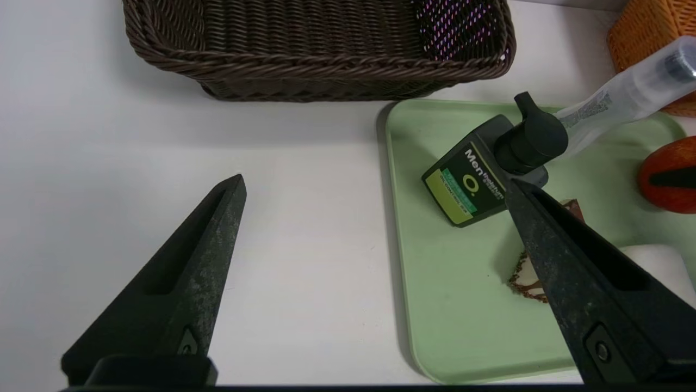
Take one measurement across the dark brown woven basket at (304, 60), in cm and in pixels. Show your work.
Real span ~ 28.6 cm
Edge pixels: (135, 51), (515, 51)
Span in the image = 515 - 135 = 380 px
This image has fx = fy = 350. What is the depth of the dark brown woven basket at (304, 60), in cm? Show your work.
Depth = focal length * real span / span in the image = 350 * 28.6 / 380 = 26.3 cm
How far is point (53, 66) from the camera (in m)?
0.315
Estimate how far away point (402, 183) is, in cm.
34.2
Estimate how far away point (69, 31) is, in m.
0.328
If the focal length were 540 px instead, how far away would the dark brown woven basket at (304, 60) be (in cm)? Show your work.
Depth = focal length * real span / span in the image = 540 * 28.6 / 380 = 40.6 cm
